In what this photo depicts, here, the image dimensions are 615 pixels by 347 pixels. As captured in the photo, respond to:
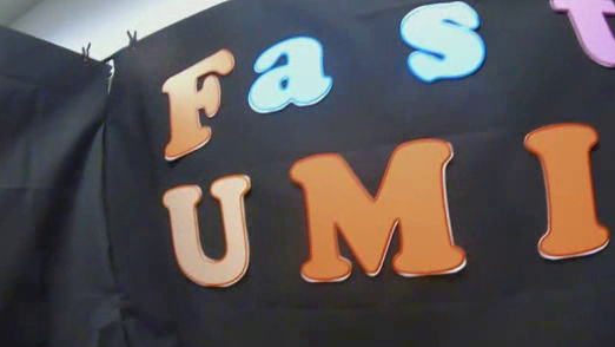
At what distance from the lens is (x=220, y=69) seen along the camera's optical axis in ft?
3.809

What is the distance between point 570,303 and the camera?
23.81 inches

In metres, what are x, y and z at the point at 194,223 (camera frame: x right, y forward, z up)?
(-0.324, 1.065, -0.157)

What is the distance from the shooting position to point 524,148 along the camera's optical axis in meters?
0.725

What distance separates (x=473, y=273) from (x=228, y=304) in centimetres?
63.1

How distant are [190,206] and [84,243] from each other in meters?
0.416

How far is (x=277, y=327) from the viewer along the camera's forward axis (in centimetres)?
88.4

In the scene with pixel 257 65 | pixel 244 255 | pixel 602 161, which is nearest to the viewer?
pixel 602 161

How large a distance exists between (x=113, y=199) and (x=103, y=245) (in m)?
0.181

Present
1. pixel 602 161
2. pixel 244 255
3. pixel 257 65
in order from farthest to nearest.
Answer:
pixel 257 65 → pixel 244 255 → pixel 602 161

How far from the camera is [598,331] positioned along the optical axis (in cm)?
55.7

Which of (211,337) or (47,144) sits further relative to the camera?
(47,144)

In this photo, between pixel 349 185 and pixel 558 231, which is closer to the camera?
pixel 558 231

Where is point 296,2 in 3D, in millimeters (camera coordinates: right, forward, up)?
(-48, 1103, 612)

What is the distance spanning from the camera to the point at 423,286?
2.467 ft

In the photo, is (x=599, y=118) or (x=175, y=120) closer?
(x=599, y=118)

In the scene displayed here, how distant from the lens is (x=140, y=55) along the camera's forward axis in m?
1.394

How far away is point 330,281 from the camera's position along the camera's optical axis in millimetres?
849

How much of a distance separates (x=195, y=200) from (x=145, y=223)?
228 millimetres

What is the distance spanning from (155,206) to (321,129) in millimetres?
598

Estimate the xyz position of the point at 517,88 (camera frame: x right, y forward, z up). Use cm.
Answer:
(46.2, 75.9, 23.4)

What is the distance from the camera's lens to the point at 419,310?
0.744 metres

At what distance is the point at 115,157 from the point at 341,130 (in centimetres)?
84.2
